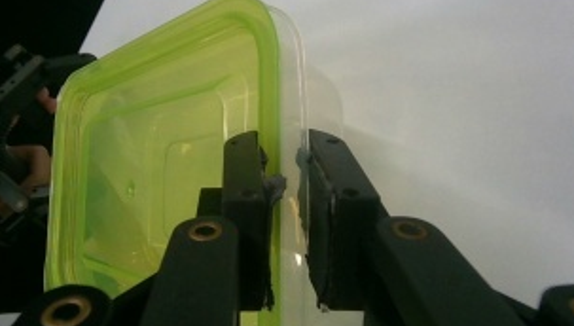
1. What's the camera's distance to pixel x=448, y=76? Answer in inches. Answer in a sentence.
Pixel x=448, y=76 is at a depth of 6.1 inches.
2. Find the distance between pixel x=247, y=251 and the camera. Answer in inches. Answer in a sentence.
The camera sees pixel x=247, y=251 at a depth of 3.1 inches.
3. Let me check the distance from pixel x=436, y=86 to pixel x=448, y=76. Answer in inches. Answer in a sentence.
Pixel x=436, y=86 and pixel x=448, y=76 are 0.2 inches apart.
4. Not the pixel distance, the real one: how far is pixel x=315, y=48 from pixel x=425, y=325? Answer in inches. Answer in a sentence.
The Euclidean distance from pixel x=315, y=48 to pixel x=425, y=325 measures 6.6 inches.
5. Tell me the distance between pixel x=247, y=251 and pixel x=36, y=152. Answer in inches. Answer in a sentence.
distance from pixel x=247, y=251 to pixel x=36, y=152 is roughly 10.8 inches
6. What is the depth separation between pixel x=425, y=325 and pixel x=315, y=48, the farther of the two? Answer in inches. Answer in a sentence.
The additional distance from the camera to pixel x=315, y=48, beyond pixel x=425, y=325, is 5.9 inches.
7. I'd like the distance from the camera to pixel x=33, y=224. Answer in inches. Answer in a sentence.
Along the camera's viewing axis, pixel x=33, y=224 is 9.8 inches out.
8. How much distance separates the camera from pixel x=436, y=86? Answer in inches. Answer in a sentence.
Pixel x=436, y=86 sits 6.2 inches from the camera.
